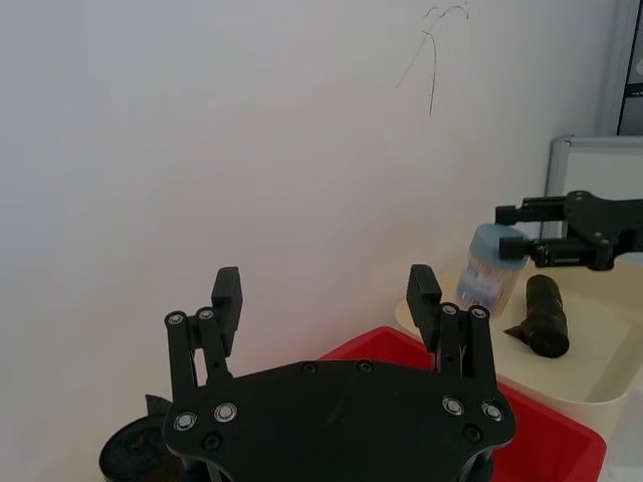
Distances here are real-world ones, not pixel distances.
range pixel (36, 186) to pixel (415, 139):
45.5 centimeters
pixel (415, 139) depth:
56.8 centimeters
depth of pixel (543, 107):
78.1 centimeters
